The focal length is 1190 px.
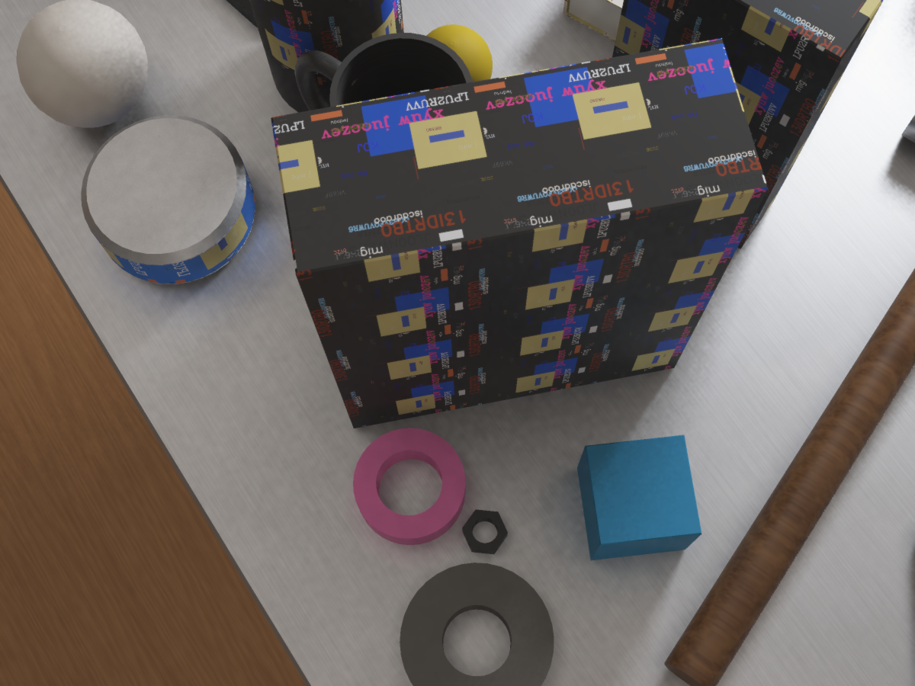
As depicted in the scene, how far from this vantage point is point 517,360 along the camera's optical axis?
0.546 meters

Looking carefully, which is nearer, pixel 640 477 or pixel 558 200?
pixel 558 200

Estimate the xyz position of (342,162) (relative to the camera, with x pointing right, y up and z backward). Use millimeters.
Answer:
(-40, 63, -419)

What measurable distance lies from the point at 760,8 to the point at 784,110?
0.056 meters

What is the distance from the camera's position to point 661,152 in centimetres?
41.8

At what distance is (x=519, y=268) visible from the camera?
439 mm

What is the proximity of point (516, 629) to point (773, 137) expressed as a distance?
25.1 centimetres

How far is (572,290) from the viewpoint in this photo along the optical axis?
1.550 feet

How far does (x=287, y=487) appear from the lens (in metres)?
0.592

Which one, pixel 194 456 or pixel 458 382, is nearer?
pixel 458 382

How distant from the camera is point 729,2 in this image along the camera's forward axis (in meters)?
0.470

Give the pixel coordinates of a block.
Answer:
(638, 497)

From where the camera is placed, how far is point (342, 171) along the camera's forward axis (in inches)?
16.44

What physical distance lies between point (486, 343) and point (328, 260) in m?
0.124

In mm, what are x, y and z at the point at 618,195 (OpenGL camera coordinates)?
(56, 51, -413)

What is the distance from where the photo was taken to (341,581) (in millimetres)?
576

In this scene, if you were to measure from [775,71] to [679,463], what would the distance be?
17.9cm

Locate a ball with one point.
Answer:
(81, 63)

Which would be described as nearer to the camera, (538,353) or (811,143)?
(538,353)
